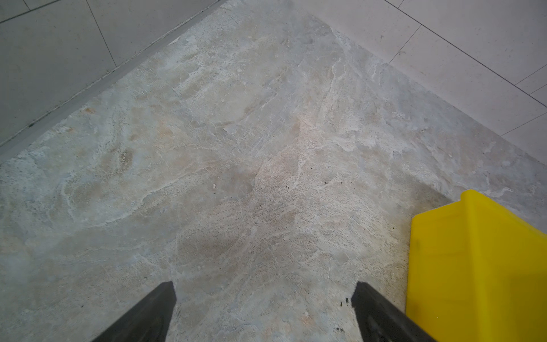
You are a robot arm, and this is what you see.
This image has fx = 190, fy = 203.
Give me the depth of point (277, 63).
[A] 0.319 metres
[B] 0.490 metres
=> A
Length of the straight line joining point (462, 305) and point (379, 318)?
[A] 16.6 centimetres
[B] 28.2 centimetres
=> A
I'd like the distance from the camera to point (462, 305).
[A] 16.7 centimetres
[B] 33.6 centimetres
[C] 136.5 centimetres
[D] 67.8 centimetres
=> A
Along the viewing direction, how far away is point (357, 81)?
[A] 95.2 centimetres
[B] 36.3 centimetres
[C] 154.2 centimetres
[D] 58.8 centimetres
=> B
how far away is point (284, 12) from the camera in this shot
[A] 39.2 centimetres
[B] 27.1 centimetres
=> A
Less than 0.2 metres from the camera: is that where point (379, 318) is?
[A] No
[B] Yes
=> B
